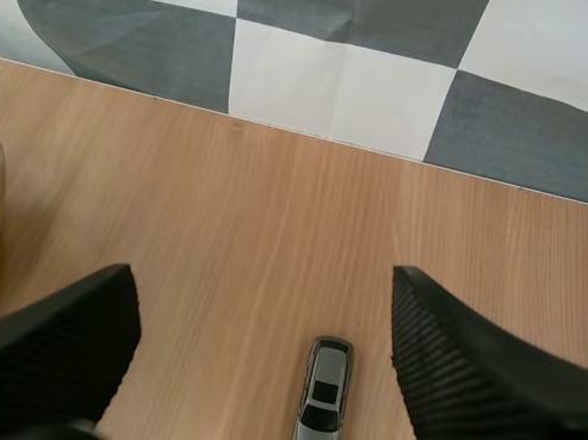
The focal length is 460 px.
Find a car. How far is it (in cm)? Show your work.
Location: (330, 359)
Endpoints: (304, 386), (346, 394)
Apparent size = sqrt((346 - 304)**2 + (394 - 386)**2) = 43 px
Real size ~ 2.3 cm
Distance = focal length * real size / apparent size = 460 * 2.3 / 43 = 24.6 cm
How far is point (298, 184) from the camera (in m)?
0.34
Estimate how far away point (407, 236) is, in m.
0.33
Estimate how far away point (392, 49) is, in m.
0.31
